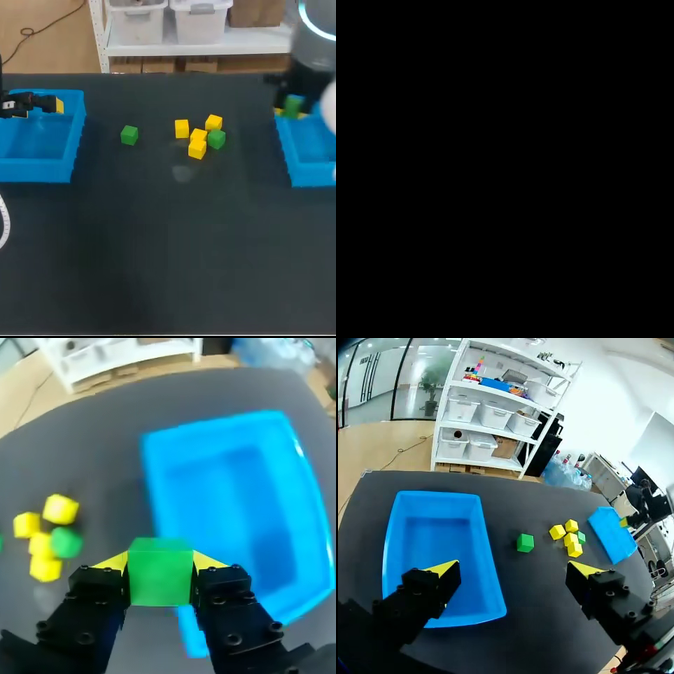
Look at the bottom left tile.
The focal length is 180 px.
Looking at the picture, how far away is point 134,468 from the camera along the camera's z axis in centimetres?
24.5

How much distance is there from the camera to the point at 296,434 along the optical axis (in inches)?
9.42

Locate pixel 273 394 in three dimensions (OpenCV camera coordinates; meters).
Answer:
(0.205, -0.206, 0.258)

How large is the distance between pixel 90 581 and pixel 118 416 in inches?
10.36

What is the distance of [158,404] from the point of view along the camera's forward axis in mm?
264

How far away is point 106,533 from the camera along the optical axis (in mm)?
232

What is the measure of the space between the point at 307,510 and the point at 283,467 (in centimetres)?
6.4

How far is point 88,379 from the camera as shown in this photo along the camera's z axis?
1.16 meters

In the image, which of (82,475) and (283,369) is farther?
(283,369)

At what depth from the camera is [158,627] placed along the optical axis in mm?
202

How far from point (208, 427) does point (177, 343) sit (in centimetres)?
147.2

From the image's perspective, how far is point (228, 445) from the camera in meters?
0.22

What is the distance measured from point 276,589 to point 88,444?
0.35 metres

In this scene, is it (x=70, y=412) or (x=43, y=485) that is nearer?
(x=43, y=485)

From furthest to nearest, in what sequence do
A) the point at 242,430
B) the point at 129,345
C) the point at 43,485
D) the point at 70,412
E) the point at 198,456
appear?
the point at 129,345, the point at 70,412, the point at 43,485, the point at 198,456, the point at 242,430

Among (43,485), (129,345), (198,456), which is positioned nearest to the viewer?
(198,456)

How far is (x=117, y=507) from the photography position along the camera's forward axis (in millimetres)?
237

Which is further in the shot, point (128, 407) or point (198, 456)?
point (128, 407)

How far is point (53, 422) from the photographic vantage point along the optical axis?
0.902 feet

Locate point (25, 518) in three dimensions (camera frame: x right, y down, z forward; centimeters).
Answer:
(-21.3, 2.5, 21.4)

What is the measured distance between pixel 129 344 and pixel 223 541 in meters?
1.41

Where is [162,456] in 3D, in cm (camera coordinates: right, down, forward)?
(-0.7, -5.7, 20.6)

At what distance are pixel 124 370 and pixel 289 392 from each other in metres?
1.37
